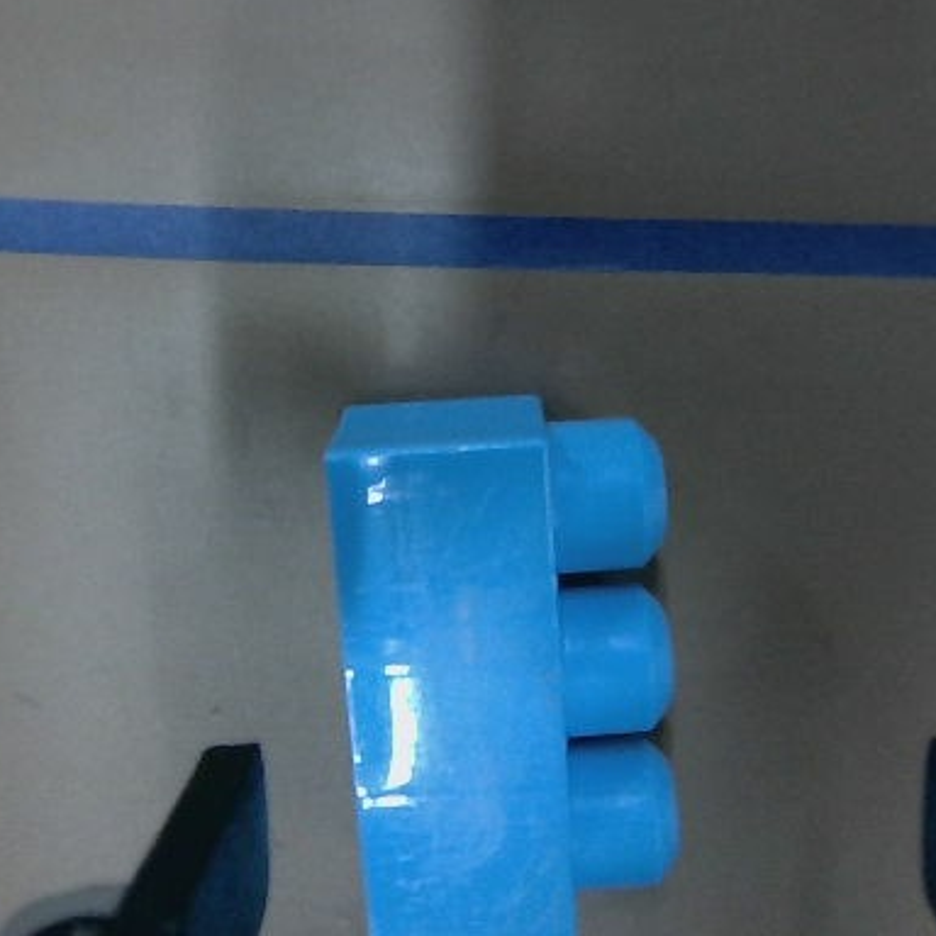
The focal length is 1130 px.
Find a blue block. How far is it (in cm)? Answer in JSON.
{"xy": [493, 678], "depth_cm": 19.2}
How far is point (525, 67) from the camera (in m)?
0.200
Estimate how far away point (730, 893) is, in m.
0.237
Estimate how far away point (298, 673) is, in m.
0.224
